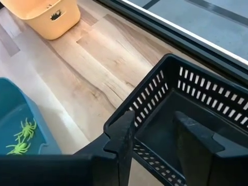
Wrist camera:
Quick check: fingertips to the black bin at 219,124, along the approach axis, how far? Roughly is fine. 3 in
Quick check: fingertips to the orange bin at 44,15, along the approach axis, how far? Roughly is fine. 8 in
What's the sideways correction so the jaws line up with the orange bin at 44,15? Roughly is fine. Left by 7 in
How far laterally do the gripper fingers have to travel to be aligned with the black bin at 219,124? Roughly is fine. Right by 3 in
